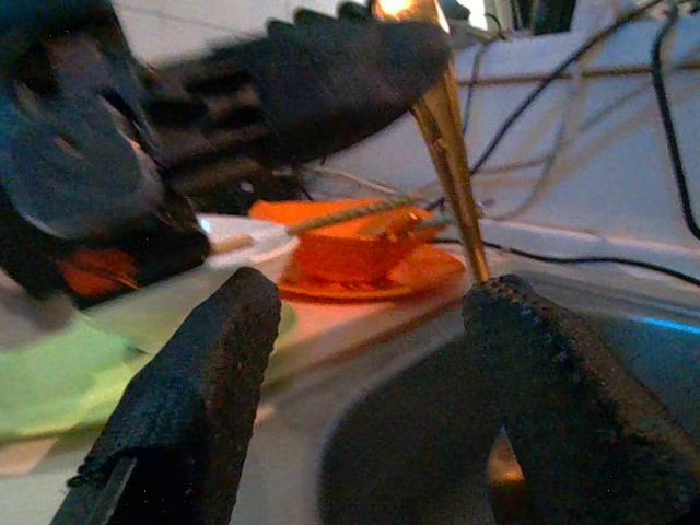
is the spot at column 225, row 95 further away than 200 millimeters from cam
no
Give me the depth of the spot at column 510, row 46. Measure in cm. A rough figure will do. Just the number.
47
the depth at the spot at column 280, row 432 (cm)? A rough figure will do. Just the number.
21
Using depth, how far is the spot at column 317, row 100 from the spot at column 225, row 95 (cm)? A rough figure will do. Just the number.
2
